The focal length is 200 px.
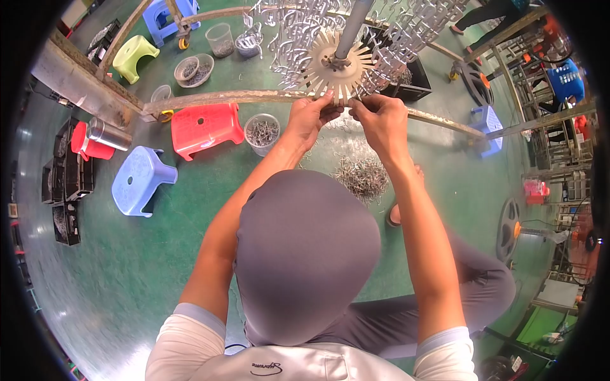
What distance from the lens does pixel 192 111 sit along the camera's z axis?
21.02 inches

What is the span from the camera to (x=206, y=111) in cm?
53.7

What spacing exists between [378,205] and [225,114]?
2.016 feet

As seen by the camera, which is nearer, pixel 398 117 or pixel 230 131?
pixel 398 117

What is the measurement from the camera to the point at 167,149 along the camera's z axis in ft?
1.998

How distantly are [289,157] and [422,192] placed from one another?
23.1 cm

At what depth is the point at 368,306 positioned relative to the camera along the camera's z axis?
0.395 meters

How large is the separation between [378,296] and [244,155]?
766mm

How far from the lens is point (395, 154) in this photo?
273mm

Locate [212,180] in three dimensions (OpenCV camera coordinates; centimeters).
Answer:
(-33.4, -2.9, 62.5)

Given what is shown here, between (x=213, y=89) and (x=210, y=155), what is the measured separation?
27.1 cm

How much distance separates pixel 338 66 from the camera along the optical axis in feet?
1.137

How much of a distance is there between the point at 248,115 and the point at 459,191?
1048mm

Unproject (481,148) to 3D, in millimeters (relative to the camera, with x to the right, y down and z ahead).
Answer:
(1043, -240, 805)

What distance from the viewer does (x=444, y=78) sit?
82.8 cm

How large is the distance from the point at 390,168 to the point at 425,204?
3.15 inches

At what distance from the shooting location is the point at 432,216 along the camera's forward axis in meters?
0.253

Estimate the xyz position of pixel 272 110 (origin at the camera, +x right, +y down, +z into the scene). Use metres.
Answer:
(-0.132, -0.287, 0.674)

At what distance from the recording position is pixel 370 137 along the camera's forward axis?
11.48 inches
